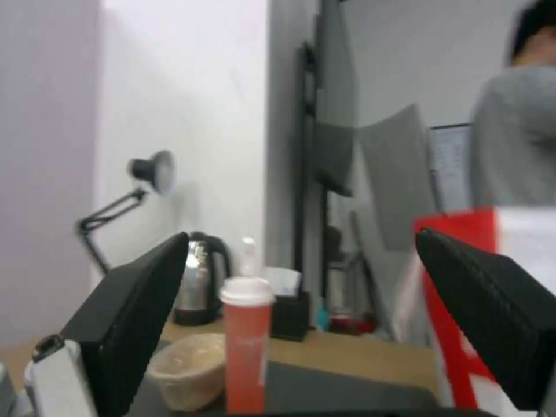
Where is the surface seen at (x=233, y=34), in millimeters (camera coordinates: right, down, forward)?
(-174, -503, 1083)

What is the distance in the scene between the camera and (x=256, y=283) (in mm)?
451

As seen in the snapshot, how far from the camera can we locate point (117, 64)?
129.8 cm

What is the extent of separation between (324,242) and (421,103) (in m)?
2.031

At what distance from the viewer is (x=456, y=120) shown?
2.778 m

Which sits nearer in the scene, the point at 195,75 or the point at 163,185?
the point at 163,185

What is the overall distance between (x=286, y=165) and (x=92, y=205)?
0.938 metres

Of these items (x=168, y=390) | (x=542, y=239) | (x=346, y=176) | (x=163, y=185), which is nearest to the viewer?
(x=542, y=239)

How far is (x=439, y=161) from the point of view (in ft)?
8.532

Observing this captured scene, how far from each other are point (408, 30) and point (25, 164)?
331.2 centimetres

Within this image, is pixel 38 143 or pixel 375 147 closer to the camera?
pixel 38 143

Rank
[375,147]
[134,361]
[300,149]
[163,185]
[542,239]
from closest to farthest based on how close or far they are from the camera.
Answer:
[134,361] < [542,239] < [163,185] < [300,149] < [375,147]

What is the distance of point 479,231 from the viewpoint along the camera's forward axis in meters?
0.360

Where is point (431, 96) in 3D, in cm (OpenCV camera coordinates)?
(157.2, -86.1, 287.5)

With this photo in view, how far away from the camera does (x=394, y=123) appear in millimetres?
1682

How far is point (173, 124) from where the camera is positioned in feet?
3.857

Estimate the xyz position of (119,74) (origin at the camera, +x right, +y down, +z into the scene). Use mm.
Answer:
(-740, -464, 1294)

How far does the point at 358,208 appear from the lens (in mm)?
3374

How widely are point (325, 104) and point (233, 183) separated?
15.78 inches

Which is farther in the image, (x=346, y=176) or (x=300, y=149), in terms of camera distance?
(x=346, y=176)

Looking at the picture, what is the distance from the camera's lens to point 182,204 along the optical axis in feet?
3.778

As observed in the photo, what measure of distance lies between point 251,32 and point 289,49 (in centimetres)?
22.8

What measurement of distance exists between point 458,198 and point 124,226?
2656 mm
